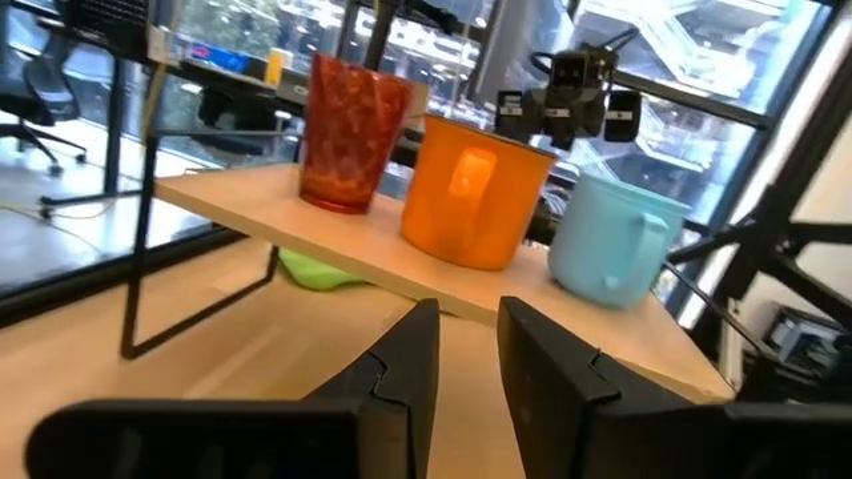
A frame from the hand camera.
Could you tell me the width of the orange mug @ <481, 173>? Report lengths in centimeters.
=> I'd say 9.4cm.
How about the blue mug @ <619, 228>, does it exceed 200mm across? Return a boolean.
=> False
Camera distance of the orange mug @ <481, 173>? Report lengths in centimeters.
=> About 29.3cm.
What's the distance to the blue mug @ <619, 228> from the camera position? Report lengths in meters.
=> Somewhere near 0.305m.
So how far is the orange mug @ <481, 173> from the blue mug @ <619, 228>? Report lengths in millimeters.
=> My estimate is 107mm.
